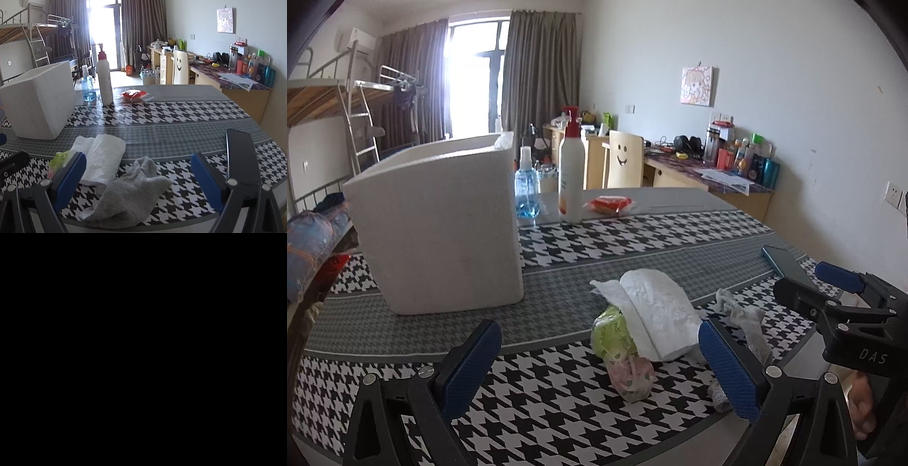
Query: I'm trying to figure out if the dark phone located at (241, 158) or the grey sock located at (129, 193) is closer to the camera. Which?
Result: The grey sock
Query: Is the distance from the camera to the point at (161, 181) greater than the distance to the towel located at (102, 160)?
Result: No
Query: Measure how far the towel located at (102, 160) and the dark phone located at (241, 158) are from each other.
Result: 0.265 m
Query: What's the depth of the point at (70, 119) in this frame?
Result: 0.367 m
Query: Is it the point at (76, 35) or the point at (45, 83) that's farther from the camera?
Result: The point at (76, 35)
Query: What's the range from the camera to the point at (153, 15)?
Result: 2.974 m
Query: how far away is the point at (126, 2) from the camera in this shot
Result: 2.707 m
